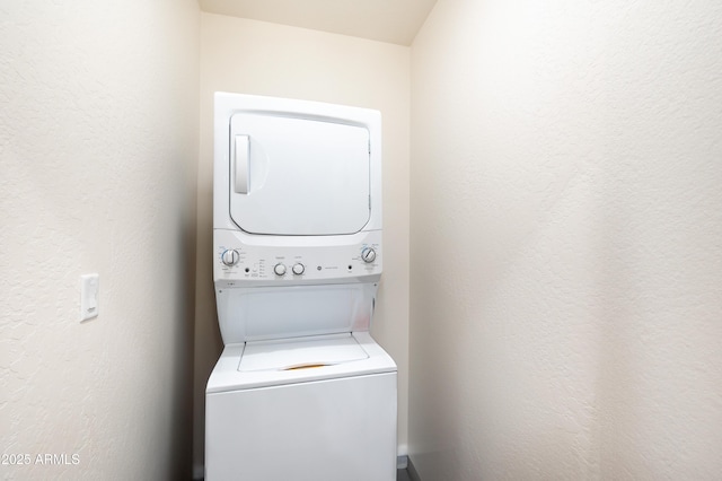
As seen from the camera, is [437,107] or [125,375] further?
[437,107]

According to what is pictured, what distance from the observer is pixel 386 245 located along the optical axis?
1.88 m

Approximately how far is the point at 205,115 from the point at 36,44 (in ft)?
3.77

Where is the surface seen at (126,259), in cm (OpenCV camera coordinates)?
(-71, 6, 91)

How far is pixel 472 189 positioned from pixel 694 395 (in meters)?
0.86

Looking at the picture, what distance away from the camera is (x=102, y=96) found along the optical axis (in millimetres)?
786

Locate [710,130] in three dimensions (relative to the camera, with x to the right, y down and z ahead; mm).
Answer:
(623, -196, 536)

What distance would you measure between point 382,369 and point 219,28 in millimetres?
1931

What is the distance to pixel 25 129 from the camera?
55cm

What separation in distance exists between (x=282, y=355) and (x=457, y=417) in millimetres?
823

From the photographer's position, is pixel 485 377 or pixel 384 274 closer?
pixel 485 377

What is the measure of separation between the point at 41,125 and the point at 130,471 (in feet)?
3.25

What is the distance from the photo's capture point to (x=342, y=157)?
128 centimetres

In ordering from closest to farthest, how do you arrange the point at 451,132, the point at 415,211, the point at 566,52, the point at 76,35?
1. the point at 76,35
2. the point at 566,52
3. the point at 451,132
4. the point at 415,211

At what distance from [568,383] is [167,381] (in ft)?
4.71

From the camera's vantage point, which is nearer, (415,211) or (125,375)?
(125,375)

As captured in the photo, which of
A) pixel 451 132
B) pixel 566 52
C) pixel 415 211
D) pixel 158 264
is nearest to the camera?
pixel 566 52

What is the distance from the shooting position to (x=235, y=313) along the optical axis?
1.28 meters

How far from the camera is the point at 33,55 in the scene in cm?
57

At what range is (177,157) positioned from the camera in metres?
1.32

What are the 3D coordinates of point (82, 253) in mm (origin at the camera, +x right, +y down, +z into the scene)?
(-667, 31, 720)

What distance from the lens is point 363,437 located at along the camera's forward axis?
1059 millimetres

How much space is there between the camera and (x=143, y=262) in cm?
101
